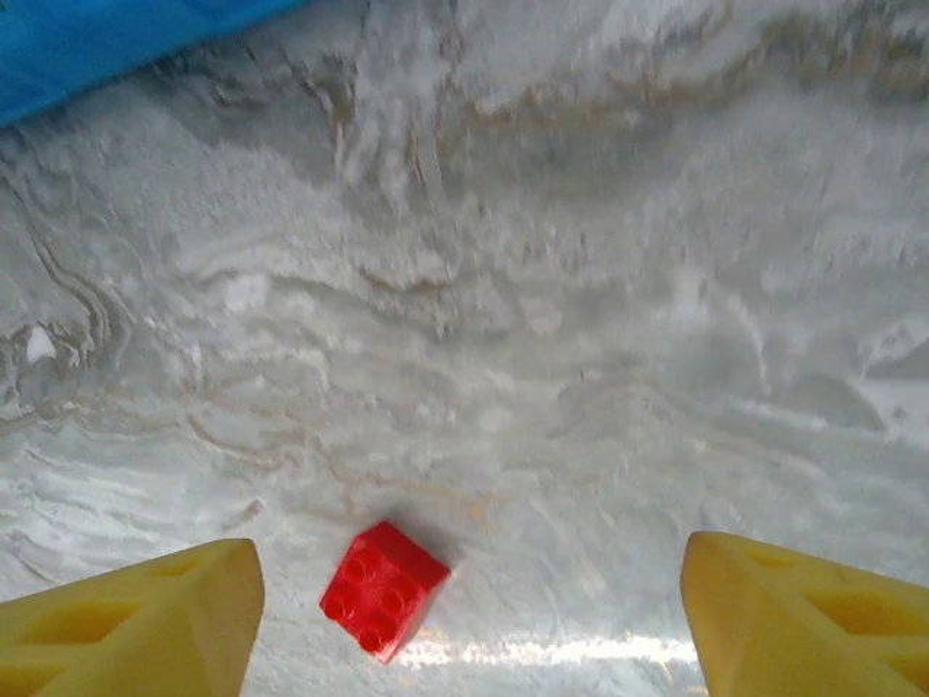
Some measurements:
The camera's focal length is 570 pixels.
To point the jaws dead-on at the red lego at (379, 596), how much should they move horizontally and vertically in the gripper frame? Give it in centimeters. The gripper should go 2.9 cm left and 8.0 cm down.
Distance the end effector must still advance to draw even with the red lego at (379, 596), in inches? 2.5 in forward.
